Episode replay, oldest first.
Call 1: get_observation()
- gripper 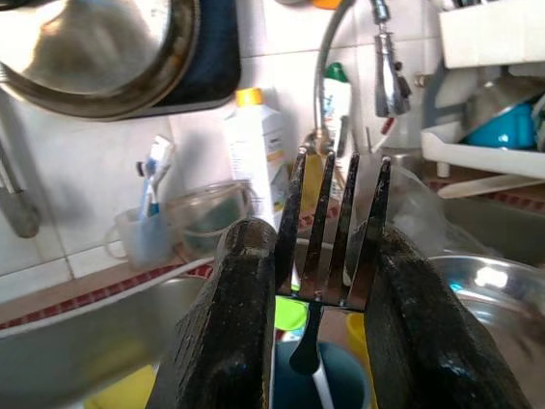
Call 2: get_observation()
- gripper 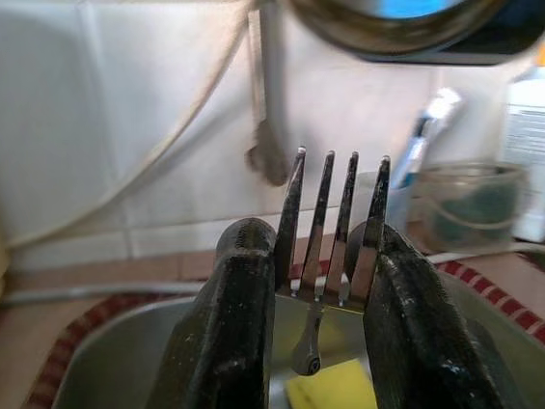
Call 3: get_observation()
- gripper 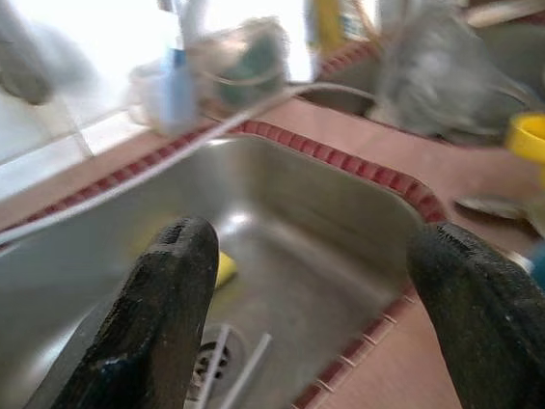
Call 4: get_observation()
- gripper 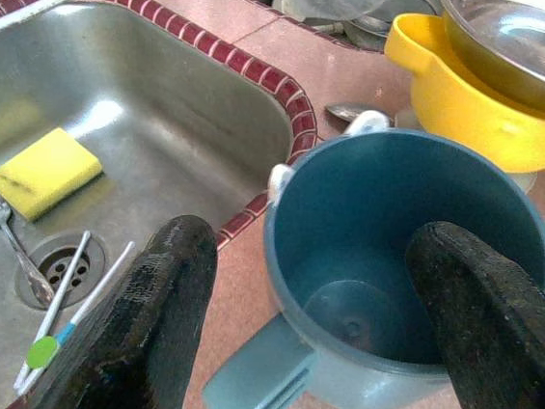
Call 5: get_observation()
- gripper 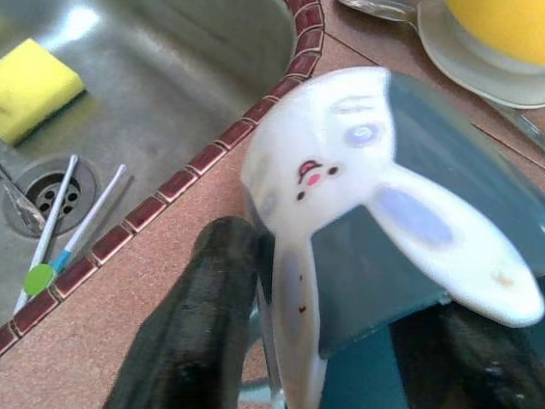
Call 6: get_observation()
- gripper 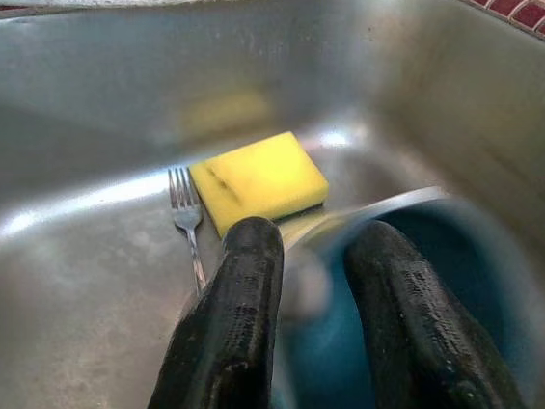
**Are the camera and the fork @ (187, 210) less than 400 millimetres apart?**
Yes

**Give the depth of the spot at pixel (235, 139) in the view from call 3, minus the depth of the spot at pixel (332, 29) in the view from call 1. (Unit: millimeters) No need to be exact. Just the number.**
-136

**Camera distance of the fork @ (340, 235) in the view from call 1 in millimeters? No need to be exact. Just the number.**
99

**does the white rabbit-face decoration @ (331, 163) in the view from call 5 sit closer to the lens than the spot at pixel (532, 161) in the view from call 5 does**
Yes

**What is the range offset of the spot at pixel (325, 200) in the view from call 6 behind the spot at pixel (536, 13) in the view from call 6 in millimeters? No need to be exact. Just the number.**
90

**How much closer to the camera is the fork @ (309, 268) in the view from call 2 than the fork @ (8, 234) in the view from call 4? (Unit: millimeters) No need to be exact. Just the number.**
292

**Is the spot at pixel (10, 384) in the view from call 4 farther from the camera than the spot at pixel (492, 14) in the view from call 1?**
No

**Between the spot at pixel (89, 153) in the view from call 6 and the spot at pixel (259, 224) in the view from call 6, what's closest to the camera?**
spot at pixel (259, 224) in the view from call 6

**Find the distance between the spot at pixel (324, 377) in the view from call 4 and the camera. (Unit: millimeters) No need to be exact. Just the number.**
111

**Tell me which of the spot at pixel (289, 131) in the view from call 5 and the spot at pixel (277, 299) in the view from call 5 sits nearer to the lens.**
spot at pixel (277, 299) in the view from call 5

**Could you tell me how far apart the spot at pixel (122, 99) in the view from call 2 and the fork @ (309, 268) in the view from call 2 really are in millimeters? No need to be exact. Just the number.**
351

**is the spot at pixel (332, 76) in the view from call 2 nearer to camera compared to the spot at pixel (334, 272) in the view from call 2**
No

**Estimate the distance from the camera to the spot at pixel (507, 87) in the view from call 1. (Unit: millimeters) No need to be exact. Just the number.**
722

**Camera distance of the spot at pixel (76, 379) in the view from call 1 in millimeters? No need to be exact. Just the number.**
511

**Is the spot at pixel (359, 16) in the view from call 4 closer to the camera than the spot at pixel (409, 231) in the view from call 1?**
Yes

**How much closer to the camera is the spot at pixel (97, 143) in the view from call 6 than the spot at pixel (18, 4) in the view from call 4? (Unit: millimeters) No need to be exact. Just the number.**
92

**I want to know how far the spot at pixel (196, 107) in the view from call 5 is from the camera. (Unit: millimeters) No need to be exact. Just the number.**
387

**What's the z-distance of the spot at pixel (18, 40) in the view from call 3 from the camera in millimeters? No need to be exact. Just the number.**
394

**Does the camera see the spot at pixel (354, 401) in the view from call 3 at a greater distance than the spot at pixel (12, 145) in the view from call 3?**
No

